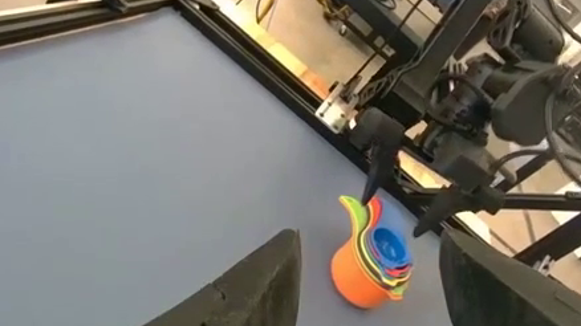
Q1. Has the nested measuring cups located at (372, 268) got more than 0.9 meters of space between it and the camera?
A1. No.

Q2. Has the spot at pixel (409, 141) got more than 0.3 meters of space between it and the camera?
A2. Yes.

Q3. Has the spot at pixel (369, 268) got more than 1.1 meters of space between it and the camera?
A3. No.

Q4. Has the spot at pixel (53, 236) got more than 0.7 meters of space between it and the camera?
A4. No.

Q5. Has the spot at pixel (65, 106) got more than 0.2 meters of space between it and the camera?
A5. Yes.

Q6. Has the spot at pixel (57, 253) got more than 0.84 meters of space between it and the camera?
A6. No.

